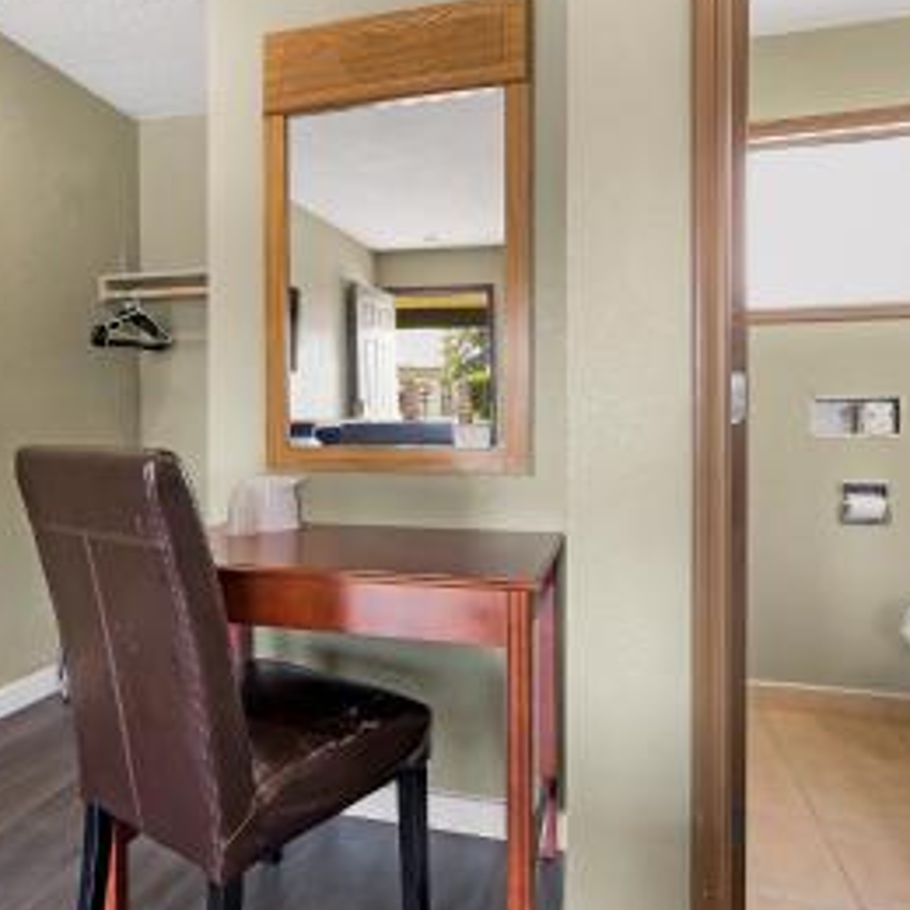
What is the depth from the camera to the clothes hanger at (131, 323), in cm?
312.6
